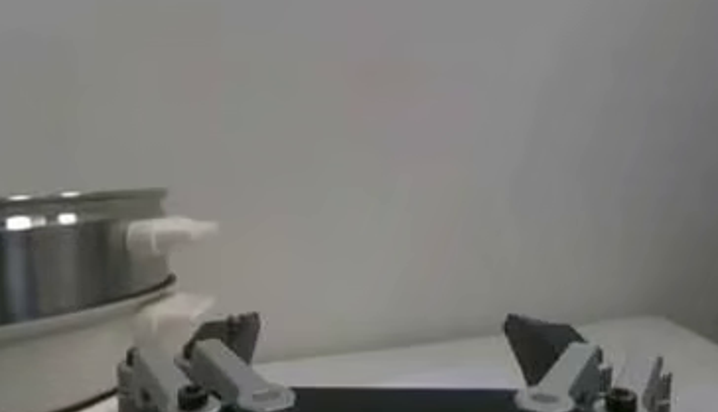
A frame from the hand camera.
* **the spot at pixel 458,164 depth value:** 31 in
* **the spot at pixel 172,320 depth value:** 18 in
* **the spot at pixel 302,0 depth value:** 30 in
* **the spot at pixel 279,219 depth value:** 31 in
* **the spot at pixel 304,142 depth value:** 30 in
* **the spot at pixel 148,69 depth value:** 30 in
